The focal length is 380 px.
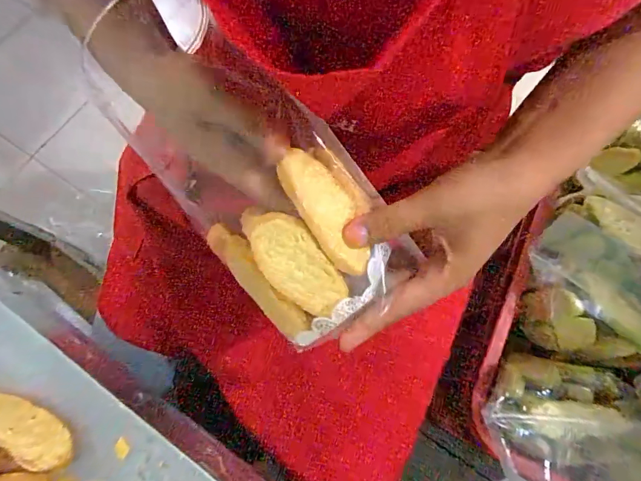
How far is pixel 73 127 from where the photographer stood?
1167 mm

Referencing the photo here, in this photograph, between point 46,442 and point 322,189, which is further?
point 46,442

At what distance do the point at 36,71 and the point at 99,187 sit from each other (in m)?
0.440

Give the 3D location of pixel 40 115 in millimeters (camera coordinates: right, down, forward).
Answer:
(-855, -382, 1103)

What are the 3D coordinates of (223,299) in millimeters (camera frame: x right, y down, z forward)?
(-124, 74, 476)

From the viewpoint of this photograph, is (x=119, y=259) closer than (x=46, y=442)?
No

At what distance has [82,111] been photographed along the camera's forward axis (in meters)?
1.205

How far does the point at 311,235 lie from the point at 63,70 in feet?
4.792

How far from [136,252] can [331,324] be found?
28.4cm

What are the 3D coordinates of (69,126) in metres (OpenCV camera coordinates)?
(-0.800, -0.364, 1.158)

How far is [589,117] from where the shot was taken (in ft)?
0.805

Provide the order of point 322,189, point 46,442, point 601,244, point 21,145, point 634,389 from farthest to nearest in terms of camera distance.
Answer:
point 21,145 → point 601,244 → point 634,389 → point 46,442 → point 322,189

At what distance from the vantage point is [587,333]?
411mm

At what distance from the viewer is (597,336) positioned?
0.409 m

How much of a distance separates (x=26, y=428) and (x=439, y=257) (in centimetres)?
32.3

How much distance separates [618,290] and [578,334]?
0.238 feet

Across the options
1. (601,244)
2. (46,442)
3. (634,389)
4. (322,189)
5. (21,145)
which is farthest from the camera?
(21,145)

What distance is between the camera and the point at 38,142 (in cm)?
106.1

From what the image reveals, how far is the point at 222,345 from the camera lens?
1.516 feet

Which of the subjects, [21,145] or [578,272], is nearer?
[578,272]

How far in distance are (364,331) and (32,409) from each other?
10.25 inches

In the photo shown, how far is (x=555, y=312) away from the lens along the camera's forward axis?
16.94 inches

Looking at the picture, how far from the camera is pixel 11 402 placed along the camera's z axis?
28.1 cm
